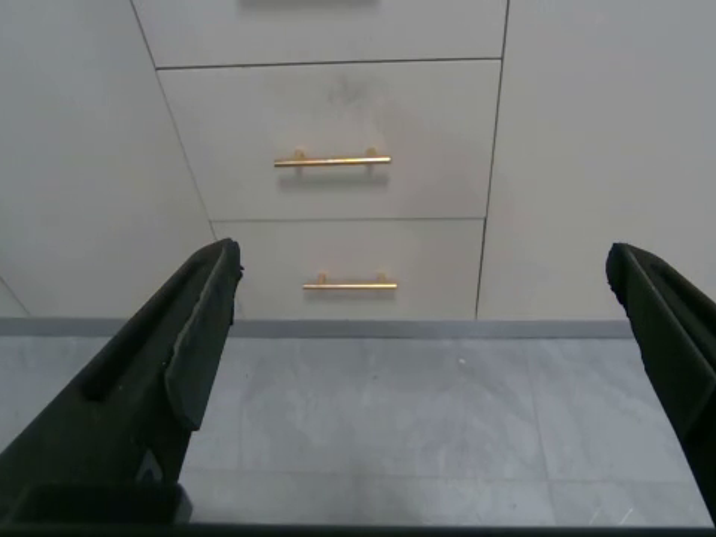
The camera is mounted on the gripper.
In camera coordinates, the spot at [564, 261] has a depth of 0.746 m.
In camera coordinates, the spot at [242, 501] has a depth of 0.764 m.
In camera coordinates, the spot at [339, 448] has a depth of 0.802 m.
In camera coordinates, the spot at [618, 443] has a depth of 0.750 m.
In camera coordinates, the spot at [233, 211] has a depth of 0.722 m.
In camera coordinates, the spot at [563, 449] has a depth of 0.754 m.
